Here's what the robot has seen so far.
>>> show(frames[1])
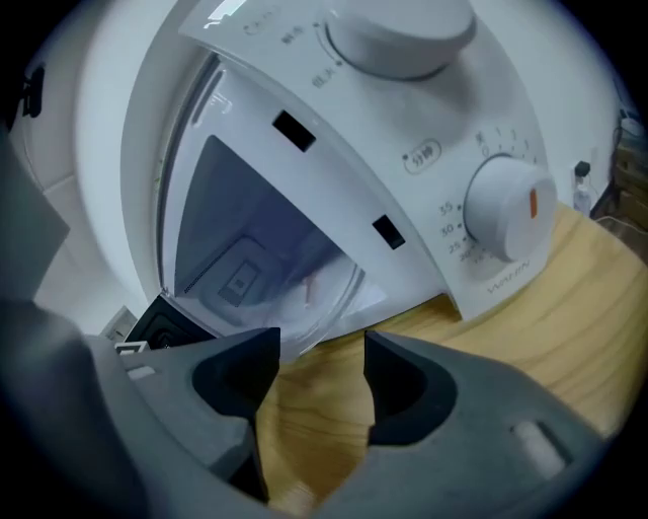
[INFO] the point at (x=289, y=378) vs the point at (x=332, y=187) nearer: the point at (x=332, y=187)
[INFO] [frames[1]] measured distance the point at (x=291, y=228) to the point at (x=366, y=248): 33 centimeters
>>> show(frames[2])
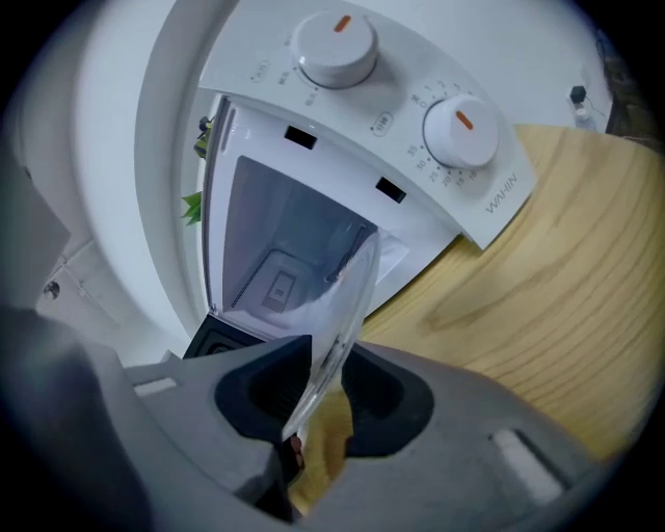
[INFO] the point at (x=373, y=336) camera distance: 21 centimeters
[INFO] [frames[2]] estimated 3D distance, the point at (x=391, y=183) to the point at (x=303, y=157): 7 centimeters
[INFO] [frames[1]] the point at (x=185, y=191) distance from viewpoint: 9 centimeters
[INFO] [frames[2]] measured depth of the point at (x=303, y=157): 11 centimeters
